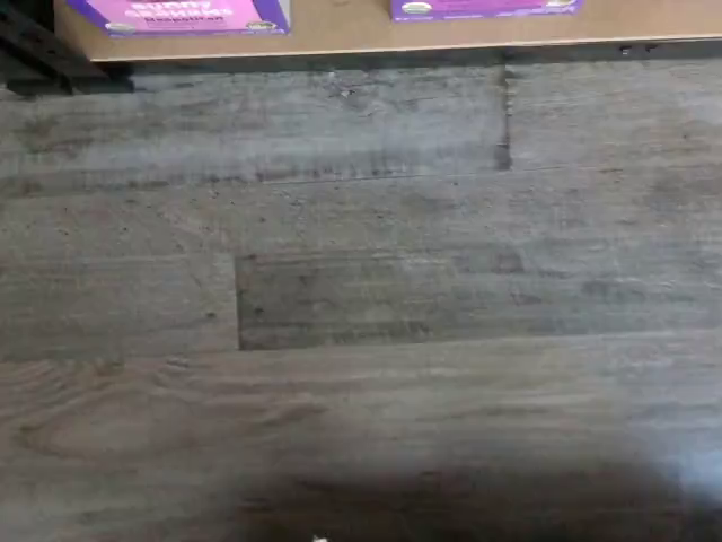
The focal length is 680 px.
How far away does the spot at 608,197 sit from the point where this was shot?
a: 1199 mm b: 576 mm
b
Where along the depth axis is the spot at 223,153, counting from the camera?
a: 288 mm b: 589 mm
b
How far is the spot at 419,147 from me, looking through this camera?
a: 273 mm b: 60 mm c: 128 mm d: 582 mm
d
